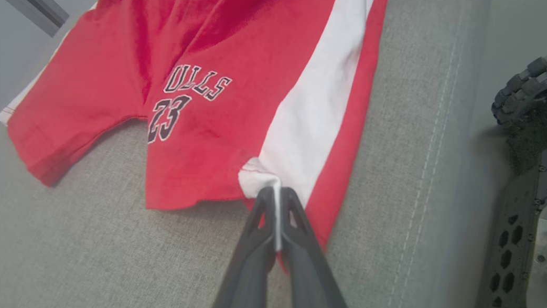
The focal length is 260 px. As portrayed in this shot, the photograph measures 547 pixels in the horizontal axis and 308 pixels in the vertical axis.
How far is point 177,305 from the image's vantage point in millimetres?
136

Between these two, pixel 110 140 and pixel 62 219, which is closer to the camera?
pixel 62 219

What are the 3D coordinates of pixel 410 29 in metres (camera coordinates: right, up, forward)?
(0.098, 0.089, 0.184)

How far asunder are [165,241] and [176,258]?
0.013m

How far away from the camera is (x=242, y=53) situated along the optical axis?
174mm

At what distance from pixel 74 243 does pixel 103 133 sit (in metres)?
0.085

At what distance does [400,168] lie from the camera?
0.144 m

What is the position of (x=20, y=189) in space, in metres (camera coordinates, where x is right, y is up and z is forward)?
(-0.206, -0.029, 0.207)

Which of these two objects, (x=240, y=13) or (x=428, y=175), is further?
(x=240, y=13)

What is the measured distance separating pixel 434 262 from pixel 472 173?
2.33 inches

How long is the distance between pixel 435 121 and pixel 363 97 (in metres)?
0.047

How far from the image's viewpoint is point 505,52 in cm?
17.0

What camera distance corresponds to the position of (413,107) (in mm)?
158

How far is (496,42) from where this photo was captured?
0.174m

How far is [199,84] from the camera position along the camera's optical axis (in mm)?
164

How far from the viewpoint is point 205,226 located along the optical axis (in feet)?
0.505

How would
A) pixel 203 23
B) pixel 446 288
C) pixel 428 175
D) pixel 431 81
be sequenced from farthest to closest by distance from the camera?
pixel 203 23 > pixel 431 81 > pixel 428 175 > pixel 446 288

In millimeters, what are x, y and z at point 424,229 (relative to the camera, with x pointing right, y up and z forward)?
(79, -40, 129)

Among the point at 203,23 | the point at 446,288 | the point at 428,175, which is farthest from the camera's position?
the point at 203,23

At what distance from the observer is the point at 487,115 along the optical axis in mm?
149

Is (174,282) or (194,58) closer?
(174,282)

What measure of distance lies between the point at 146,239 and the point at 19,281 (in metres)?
0.099

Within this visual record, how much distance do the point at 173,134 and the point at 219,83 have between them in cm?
4.2
